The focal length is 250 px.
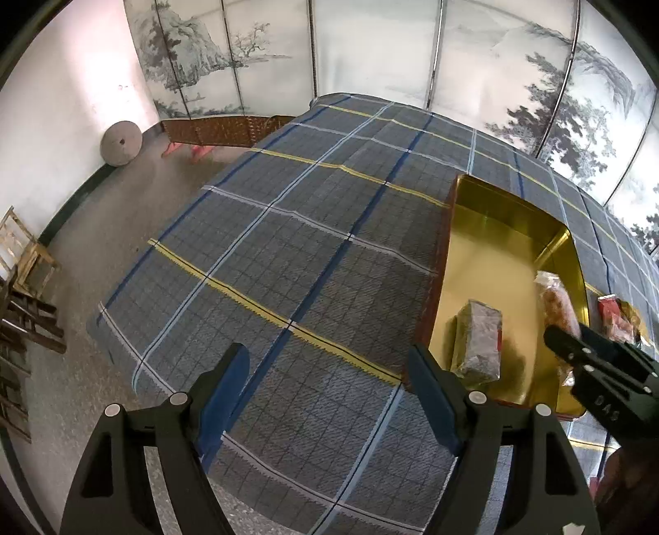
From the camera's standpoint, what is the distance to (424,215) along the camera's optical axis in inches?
10.88

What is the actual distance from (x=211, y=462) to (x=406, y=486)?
14.9cm

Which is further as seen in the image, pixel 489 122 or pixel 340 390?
pixel 489 122

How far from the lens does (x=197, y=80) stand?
3.353 ft

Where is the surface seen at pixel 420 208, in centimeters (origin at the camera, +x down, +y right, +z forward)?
(-8.5, 11.0, 28.2)

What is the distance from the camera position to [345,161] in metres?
0.335

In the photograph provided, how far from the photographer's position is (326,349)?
19.8 centimetres

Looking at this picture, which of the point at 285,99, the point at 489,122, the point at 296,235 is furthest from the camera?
the point at 285,99

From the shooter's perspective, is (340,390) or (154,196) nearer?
(340,390)

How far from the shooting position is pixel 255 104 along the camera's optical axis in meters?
1.101

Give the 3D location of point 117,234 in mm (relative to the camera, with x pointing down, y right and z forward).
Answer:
(-294, -1373, 1208)

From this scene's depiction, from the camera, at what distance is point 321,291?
0.226 metres

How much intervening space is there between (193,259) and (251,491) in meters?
0.230

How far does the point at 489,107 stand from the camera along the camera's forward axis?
0.655m

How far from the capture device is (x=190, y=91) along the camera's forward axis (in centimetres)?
109.9

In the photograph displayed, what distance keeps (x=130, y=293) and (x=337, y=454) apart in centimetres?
26.8

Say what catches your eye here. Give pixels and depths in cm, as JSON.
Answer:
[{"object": "plaid-covered worktop", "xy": [288, 230], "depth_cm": 26.5}, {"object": "gold tin", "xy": [486, 255], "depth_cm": 24.7}, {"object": "grey packet", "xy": [480, 341], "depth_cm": 16.6}]

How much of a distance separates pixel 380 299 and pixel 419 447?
0.131 metres
